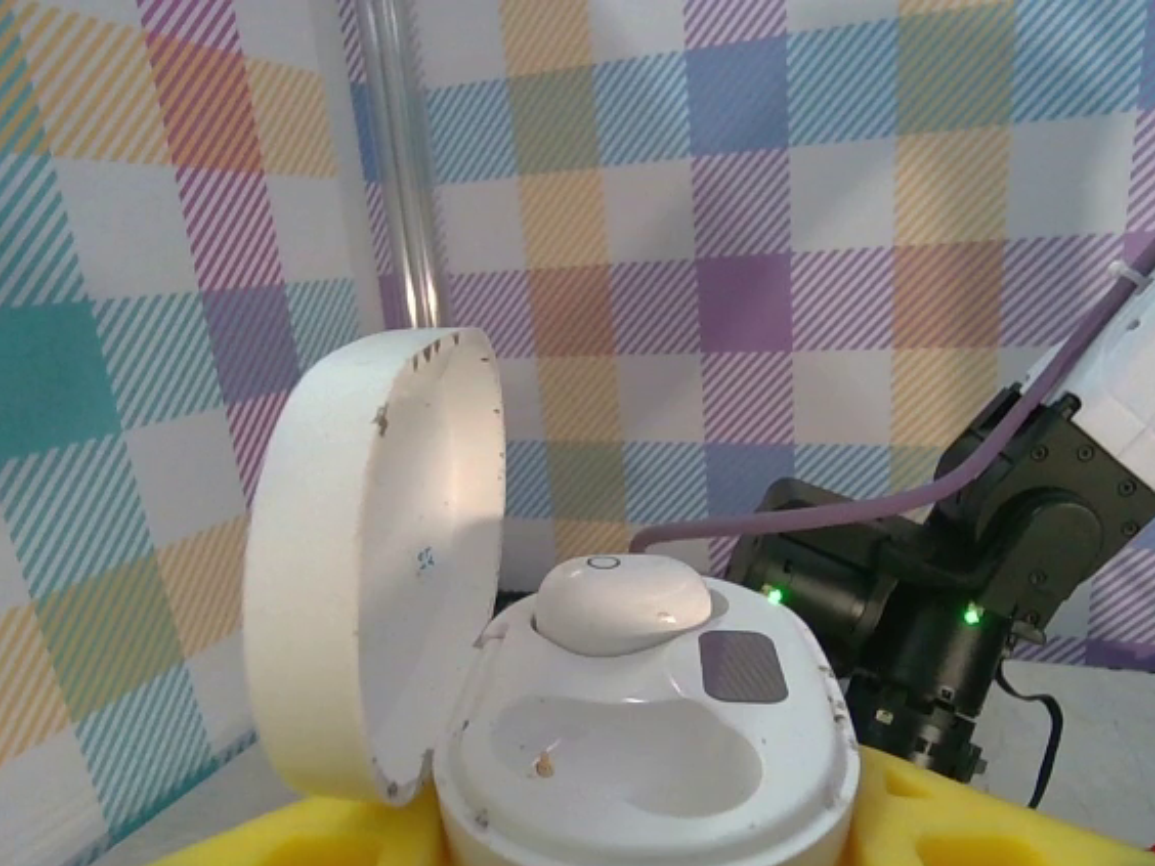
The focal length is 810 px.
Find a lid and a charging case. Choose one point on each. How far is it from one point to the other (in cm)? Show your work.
Lid: at (332, 676), depth ≈ 5.6 cm
Charging case: at (646, 807), depth ≈ 6.4 cm
Gap across the image ≈ 2.5 cm
Depth gap = 6.4 - 5.6 = 0.8 cm
Total distance = sqrt(gap across the image^2 + depth gap^2) = sqrt(2.5^2 + 0.8^2) = 2.6 cm
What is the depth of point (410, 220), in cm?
79.8
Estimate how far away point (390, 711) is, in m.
0.072
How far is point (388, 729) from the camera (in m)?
0.070
